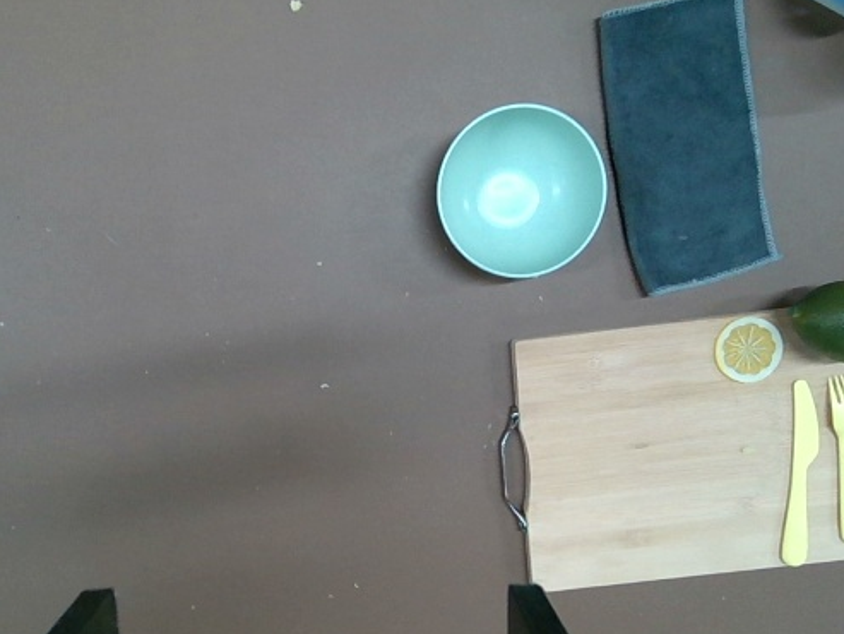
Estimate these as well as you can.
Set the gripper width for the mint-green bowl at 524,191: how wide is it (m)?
The mint-green bowl at 524,191 measures 0.134 metres across.
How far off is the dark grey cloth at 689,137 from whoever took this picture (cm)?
The distance between the lens and the dark grey cloth at 689,137 is 55.7 centimetres.
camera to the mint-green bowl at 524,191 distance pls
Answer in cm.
Measured from the camera, the mint-green bowl at 524,191 is 55.8 centimetres away.
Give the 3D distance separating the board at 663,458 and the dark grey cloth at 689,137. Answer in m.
The straight-line distance between the board at 663,458 and the dark grey cloth at 689,137 is 0.279 metres.
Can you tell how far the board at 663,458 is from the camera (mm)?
The distance between the lens and the board at 663,458 is 594 millimetres.
